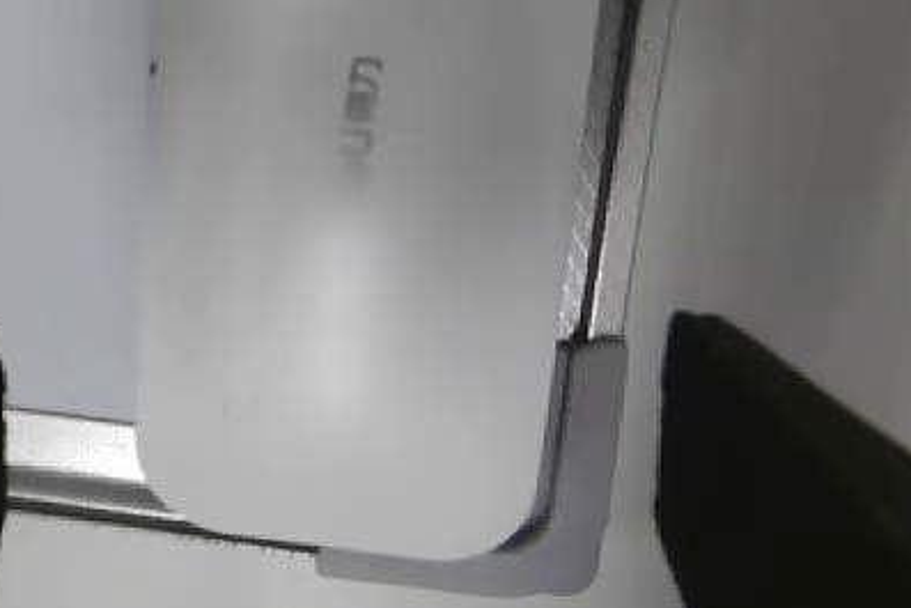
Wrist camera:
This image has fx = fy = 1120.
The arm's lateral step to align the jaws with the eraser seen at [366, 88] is 7 mm right.
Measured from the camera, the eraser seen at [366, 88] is 165 mm away.
